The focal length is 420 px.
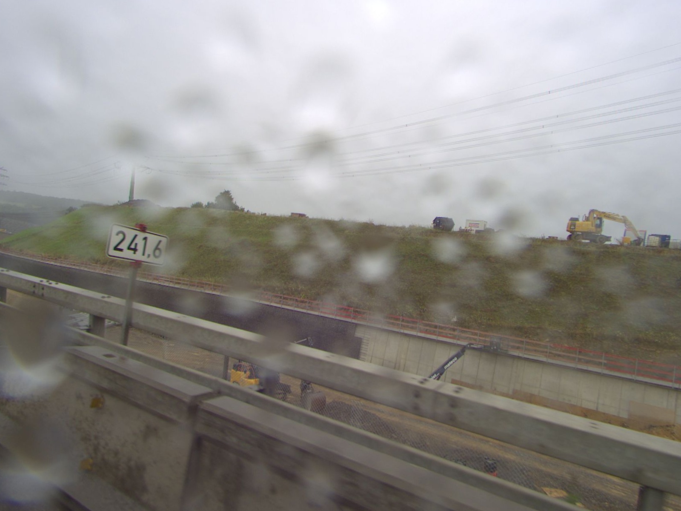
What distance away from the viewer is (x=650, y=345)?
3340 centimetres

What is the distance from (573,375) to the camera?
32133 mm

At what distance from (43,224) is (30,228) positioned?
0.08 m

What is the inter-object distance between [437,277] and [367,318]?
9.43 m

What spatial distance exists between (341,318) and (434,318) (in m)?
9.36

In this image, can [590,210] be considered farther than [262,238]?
No

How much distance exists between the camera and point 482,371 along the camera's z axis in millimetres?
35430

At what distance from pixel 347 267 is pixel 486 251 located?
16.8 metres

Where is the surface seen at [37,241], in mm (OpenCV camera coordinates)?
(-2075, -94, 2822)

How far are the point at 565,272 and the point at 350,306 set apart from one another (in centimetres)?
2230

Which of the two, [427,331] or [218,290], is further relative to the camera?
[427,331]

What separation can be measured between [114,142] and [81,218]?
0.60 meters

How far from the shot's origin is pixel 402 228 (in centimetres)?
6377

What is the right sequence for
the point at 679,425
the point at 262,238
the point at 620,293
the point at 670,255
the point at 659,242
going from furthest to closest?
the point at 262,238
the point at 659,242
the point at 670,255
the point at 620,293
the point at 679,425

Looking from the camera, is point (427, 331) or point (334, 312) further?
point (334, 312)

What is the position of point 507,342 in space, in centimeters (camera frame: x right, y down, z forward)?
(1362, 681, 3447)

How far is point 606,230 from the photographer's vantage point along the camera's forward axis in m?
50.3

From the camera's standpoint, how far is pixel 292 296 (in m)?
52.0

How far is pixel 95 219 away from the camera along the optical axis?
10.3 ft

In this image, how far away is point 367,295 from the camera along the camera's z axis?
47.7 meters

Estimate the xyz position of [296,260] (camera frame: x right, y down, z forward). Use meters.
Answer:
(-6.22, 0.68, 59.50)

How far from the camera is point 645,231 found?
191ft

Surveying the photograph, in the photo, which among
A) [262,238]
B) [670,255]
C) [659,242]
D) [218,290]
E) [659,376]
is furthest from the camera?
[262,238]
